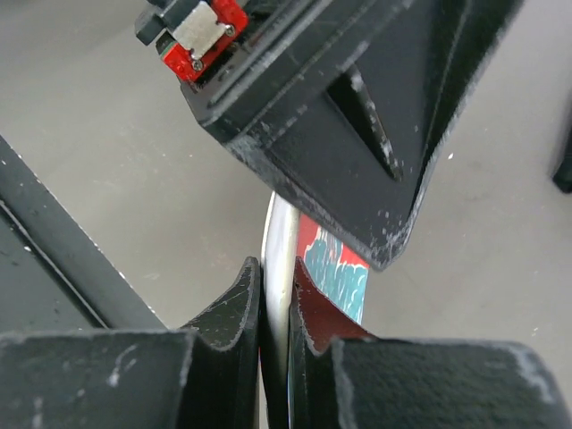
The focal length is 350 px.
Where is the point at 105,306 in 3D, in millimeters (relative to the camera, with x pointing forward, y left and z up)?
(286, 149, -73)

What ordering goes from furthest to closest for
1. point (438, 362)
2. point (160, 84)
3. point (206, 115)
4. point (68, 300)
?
point (160, 84), point (68, 300), point (206, 115), point (438, 362)

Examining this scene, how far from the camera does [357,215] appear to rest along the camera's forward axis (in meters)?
0.101

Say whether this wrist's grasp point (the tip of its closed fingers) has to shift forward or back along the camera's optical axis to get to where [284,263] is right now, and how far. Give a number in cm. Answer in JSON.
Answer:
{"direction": "back", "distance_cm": 4.8}

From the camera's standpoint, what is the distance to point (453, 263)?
12.81 inches

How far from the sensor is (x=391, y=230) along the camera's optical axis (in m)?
0.112

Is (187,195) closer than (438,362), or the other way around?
(438,362)

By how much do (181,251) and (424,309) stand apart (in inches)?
8.67

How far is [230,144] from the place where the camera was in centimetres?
6.3

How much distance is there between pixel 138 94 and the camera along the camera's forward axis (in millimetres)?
315

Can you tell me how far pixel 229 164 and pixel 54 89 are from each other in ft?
0.552

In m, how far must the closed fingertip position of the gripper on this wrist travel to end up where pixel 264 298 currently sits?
0.048

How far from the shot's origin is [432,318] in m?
0.314

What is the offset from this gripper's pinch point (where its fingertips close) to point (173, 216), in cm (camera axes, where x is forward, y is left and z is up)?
(15.2, 9.3, 2.1)

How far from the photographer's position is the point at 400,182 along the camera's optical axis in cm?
10.2

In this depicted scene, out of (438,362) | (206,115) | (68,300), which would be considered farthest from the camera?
(68,300)

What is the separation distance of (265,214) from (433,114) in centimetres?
22.7

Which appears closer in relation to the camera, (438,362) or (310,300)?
(438,362)

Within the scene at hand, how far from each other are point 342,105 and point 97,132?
292 mm

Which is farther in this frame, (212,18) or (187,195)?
(187,195)

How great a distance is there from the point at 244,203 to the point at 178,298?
98 mm

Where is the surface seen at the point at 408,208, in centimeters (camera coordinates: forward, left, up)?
(11.0, -3.9, 0.3)

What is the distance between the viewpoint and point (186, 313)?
0.288 meters

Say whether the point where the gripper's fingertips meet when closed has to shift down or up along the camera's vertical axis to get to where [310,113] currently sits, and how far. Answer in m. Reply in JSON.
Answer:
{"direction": "up", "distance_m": 0.043}

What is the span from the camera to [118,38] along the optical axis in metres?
0.322

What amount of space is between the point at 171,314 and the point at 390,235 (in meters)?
0.228

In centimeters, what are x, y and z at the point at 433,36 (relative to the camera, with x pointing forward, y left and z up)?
(8.0, -3.4, 4.2)
